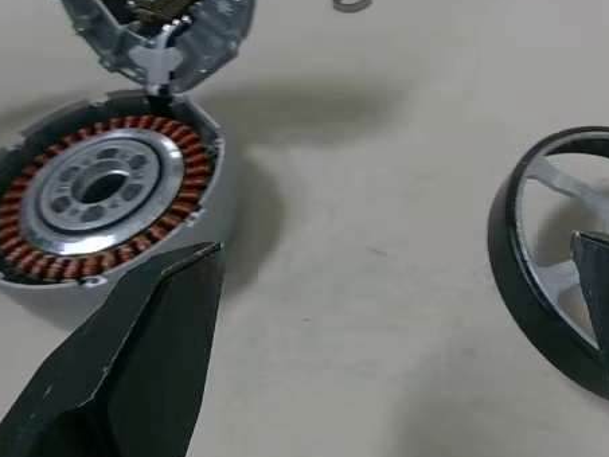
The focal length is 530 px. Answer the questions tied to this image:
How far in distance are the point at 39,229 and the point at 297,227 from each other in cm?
9.0

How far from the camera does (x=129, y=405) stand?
6.4cm

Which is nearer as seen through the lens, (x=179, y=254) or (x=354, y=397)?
(x=179, y=254)

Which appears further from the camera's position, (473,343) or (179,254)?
(473,343)

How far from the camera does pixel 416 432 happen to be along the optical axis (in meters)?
0.156

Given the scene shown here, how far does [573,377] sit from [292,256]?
3.94 inches

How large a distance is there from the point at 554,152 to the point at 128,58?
6.54 inches

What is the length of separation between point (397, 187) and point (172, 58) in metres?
0.102

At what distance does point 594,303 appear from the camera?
93 mm

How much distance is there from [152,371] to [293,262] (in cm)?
12.5

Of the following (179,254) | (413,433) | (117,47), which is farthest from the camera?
(117,47)

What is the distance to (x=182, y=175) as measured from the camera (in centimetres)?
19.4

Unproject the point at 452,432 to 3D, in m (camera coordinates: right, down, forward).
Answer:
(0.043, 0.060, 0.155)

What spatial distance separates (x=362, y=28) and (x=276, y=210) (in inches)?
4.98

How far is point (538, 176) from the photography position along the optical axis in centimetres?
15.3

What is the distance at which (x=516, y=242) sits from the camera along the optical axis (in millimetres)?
142

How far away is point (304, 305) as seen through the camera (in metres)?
0.185

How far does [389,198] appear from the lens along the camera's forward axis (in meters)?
0.207

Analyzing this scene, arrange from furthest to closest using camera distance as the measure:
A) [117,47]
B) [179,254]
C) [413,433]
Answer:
[117,47] → [413,433] → [179,254]

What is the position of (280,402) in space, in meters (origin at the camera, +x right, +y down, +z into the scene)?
(-0.007, 0.054, 0.167)

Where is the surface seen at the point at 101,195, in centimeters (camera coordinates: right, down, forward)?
(-7.6, -1.3, 20.2)

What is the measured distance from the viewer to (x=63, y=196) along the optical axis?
193 mm

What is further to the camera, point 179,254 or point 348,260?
point 348,260
